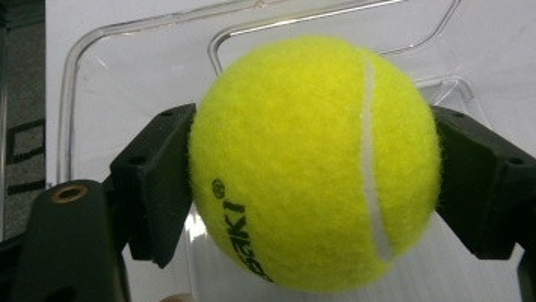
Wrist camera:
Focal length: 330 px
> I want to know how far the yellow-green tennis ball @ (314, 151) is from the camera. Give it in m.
0.070 meters.
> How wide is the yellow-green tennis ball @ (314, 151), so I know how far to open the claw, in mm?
64 millimeters.
